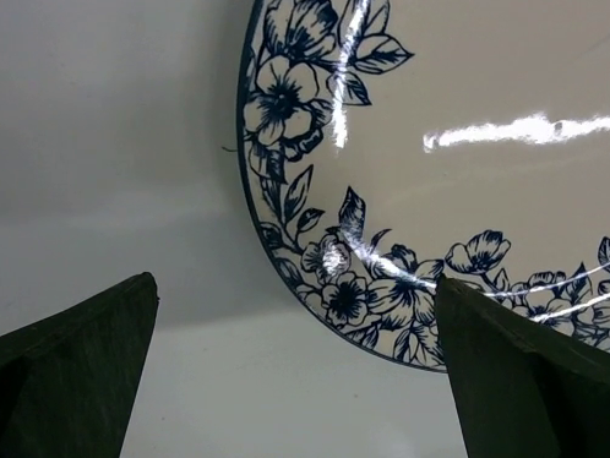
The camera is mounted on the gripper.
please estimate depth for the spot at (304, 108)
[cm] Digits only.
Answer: 14.6
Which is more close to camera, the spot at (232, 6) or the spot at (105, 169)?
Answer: spot at (232, 6)
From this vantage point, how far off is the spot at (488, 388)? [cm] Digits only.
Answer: 10.3
